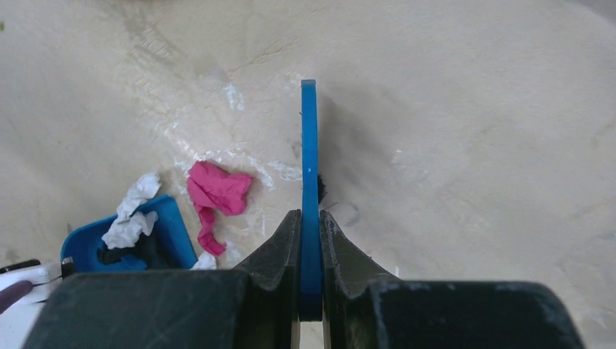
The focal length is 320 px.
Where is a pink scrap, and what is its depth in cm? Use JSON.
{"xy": [216, 187], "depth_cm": 25.3}
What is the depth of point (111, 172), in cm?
28.4
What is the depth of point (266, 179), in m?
0.259
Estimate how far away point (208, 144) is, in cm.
26.4
